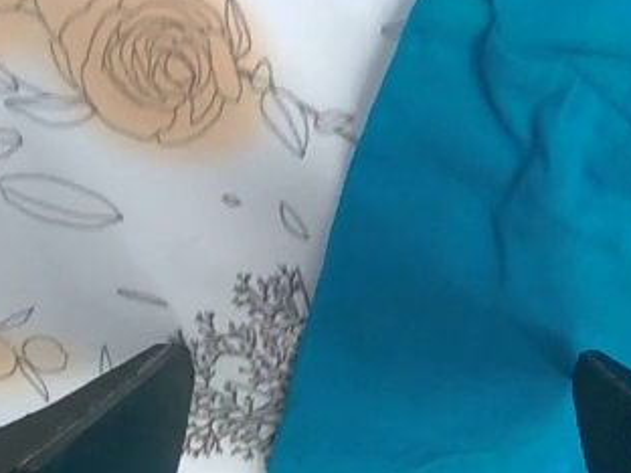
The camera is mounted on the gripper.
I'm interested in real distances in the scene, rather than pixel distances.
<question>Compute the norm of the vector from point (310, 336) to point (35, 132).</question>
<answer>It comes to 5.9 centimeters.</answer>
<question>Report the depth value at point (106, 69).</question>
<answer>That's 13.0 centimeters.</answer>
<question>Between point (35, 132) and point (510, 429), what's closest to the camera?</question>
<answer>Should be point (35, 132).</answer>
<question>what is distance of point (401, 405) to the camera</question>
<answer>15.5 centimeters or so.</answer>
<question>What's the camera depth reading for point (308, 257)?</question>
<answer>14.3 centimeters, roughly.</answer>
